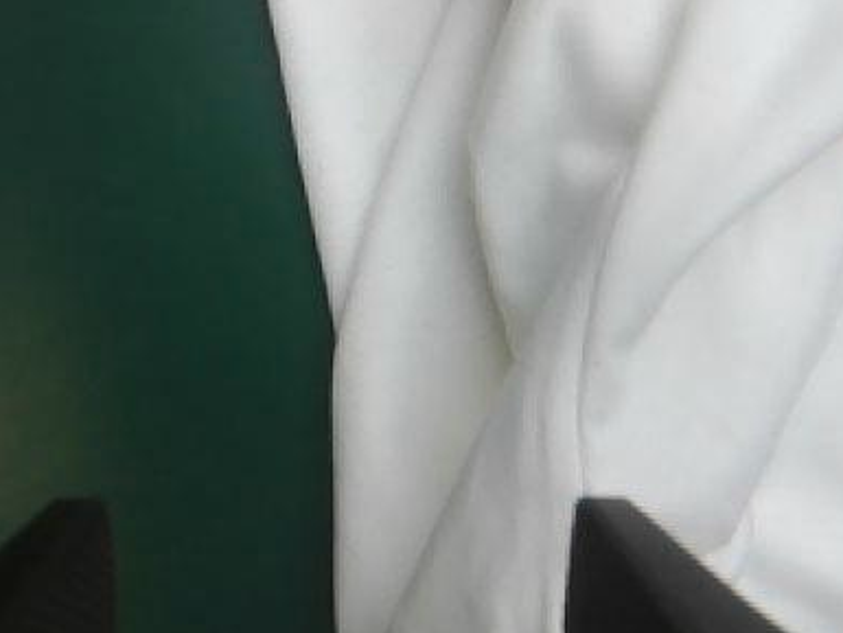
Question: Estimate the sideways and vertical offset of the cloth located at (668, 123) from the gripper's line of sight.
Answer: Go 5.8 centimetres to the right and 3.2 centimetres up.

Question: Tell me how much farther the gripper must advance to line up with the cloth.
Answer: About 8.8 centimetres along the axis.

